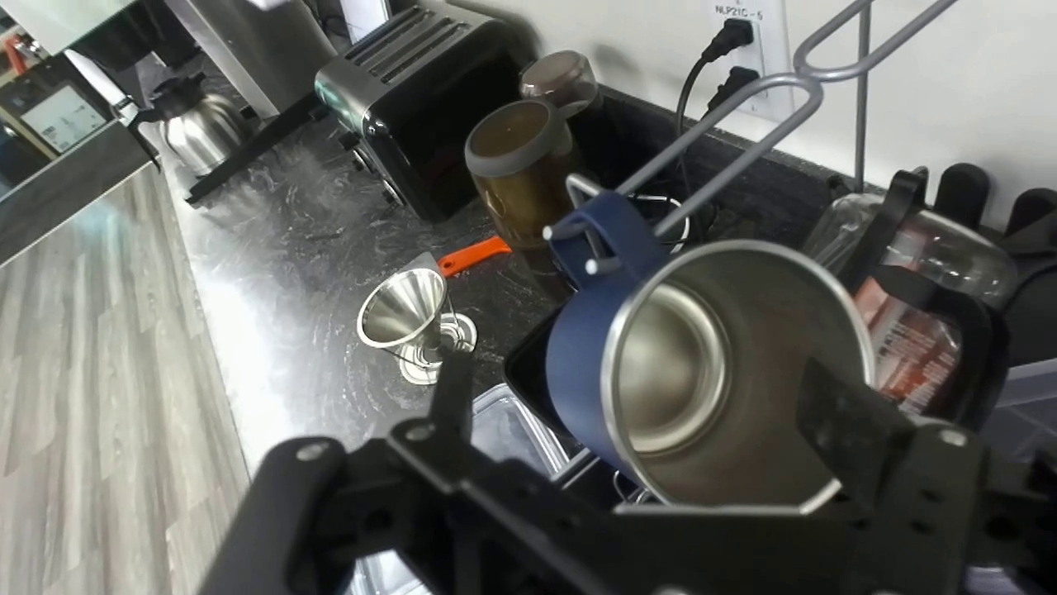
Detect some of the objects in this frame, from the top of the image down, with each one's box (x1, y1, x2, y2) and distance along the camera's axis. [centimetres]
white power outlet: [706, 0, 795, 122]; 46.4 cm
black toaster: [315, 3, 530, 221]; 74.6 cm
black power plug: [701, 19, 755, 62]; 46.5 cm
black power plug: [708, 67, 761, 112]; 49.6 cm
stainless steel carafe: [133, 74, 254, 178]; 124.0 cm
brown jar: [465, 99, 581, 301]; 51.3 cm
clear plastic container: [803, 194, 1017, 413]; 29.5 cm

